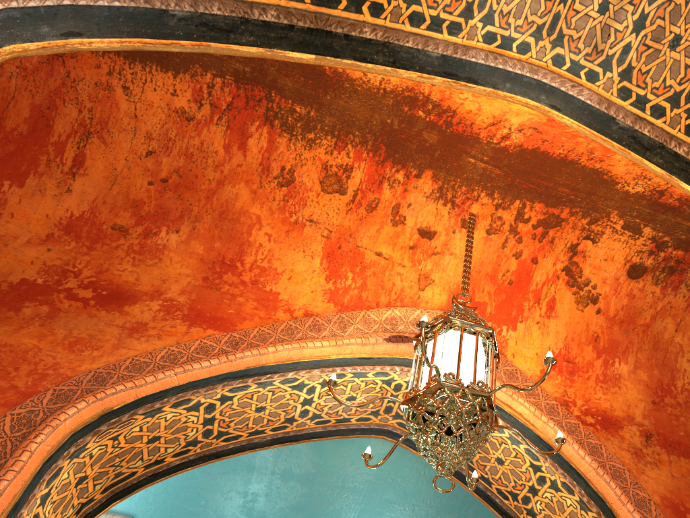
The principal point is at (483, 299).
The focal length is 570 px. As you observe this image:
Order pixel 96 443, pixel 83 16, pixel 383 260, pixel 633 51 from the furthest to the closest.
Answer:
pixel 383 260 → pixel 96 443 → pixel 633 51 → pixel 83 16

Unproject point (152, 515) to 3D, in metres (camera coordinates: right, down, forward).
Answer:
(-3.52, 2.32, 6.17)

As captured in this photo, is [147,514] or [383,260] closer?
[383,260]

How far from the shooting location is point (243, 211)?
4271 millimetres

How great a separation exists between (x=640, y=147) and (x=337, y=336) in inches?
95.3

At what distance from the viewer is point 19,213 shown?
3.88 m

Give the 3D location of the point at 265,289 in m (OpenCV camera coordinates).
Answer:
(-1.60, -0.08, 4.20)

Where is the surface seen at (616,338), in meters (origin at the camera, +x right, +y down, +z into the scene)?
(1.14, 0.33, 4.88)

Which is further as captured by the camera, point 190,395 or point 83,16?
point 190,395

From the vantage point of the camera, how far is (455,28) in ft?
8.95

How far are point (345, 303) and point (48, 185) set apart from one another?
85.5 inches

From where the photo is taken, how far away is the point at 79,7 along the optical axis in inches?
75.4

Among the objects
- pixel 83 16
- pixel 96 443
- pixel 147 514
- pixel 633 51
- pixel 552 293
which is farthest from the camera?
pixel 147 514

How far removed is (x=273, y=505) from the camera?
5974mm

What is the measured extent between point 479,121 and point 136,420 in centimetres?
285

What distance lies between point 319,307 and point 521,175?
5.88ft

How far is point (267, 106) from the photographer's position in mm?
4034

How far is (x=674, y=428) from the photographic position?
15.6 feet

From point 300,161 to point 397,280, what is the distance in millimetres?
1148

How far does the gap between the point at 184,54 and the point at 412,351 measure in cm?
254

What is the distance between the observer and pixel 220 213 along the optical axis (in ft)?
13.9

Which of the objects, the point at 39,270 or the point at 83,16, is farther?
the point at 39,270

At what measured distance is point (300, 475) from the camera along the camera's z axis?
5.60m
